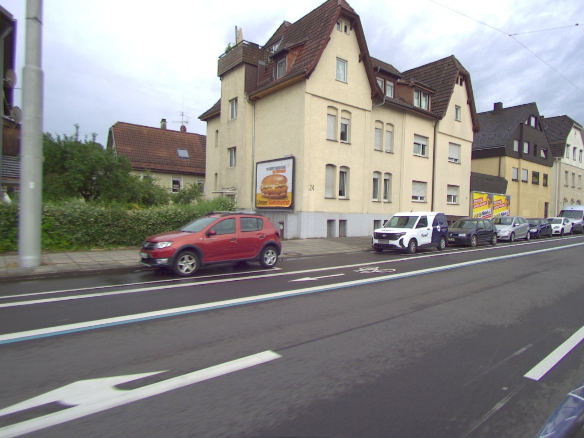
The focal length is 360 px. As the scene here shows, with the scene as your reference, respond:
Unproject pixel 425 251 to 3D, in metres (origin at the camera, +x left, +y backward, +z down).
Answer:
(-5.81, -15.83, 1.36)

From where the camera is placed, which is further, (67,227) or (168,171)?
(168,171)

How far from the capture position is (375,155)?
22853 mm

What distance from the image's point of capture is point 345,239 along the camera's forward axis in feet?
64.1

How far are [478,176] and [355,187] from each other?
15.4 metres

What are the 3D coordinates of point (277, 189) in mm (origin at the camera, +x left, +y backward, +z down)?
(795, -20641, -1608)

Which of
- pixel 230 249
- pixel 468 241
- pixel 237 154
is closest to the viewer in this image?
pixel 230 249

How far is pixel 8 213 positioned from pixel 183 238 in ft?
21.4

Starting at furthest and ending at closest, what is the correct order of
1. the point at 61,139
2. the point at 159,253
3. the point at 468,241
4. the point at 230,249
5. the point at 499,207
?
the point at 499,207 > the point at 468,241 > the point at 61,139 > the point at 230,249 > the point at 159,253

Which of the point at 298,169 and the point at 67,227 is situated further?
the point at 298,169

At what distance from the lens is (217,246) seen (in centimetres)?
958

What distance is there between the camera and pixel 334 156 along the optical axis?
20418 mm

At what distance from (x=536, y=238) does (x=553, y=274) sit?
17.9 metres

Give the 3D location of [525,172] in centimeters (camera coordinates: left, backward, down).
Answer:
(-2379, -3701, -459)

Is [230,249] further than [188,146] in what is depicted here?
No

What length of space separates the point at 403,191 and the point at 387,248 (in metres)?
10.8

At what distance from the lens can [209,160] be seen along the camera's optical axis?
92.4 feet

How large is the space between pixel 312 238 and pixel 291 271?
31.4 feet

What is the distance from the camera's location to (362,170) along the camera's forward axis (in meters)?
21.9

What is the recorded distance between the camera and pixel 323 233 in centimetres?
1999

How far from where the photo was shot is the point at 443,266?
11266mm

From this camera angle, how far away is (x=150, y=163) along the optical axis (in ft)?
111

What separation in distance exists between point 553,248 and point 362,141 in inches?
435
